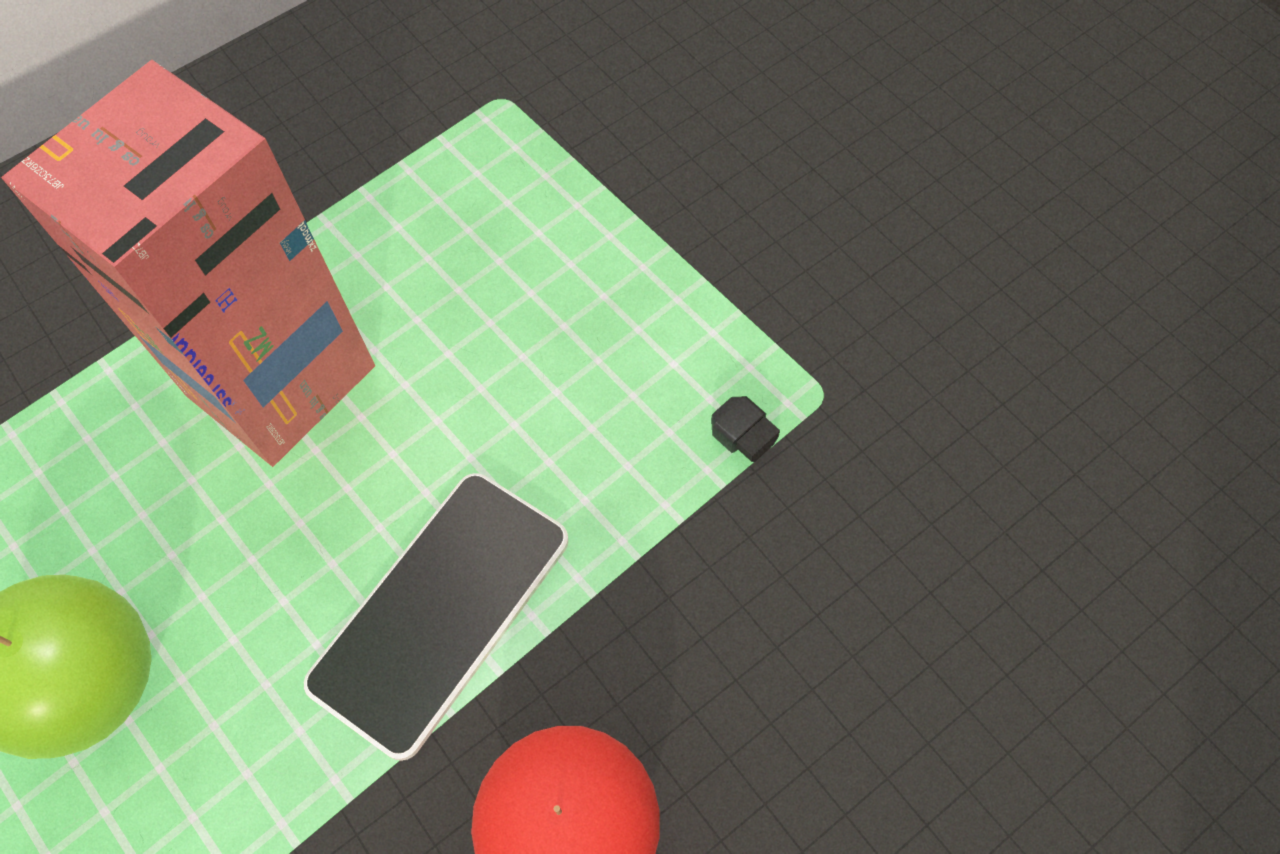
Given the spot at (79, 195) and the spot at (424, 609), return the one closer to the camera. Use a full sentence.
Looking at the spot at (79, 195) and the spot at (424, 609), the camera sits closer to the spot at (79, 195).

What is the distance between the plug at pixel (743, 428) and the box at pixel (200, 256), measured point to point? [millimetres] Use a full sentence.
Measured point to point, the plug at pixel (743, 428) and the box at pixel (200, 256) are 279 mm apart.

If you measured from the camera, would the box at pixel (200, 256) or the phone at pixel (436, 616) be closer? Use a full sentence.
Of the phone at pixel (436, 616) and the box at pixel (200, 256), the one nearer the lens is the box.

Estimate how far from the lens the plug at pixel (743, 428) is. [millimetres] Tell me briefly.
The plug at pixel (743, 428) sits 589 mm from the camera.

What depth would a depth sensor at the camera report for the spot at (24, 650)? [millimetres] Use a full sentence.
In camera coordinates, the spot at (24, 650) has a depth of 483 mm.

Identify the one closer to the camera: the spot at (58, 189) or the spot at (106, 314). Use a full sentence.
Looking at the spot at (58, 189) and the spot at (106, 314), the camera sits closer to the spot at (58, 189).

